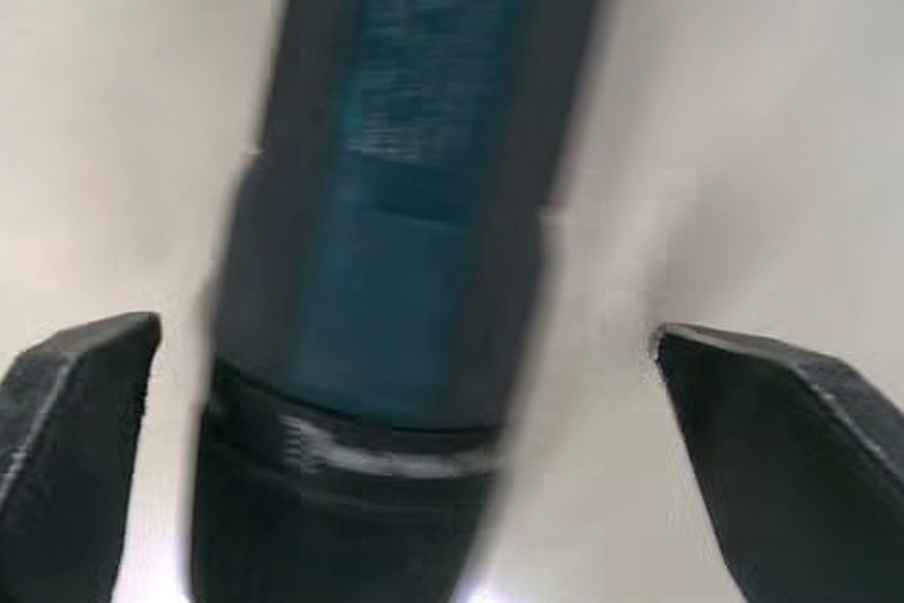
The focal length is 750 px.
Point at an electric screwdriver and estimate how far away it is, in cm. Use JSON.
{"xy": [385, 246], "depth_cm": 7.6}
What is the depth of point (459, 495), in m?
0.088
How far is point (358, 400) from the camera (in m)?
0.079
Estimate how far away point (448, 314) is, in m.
0.079
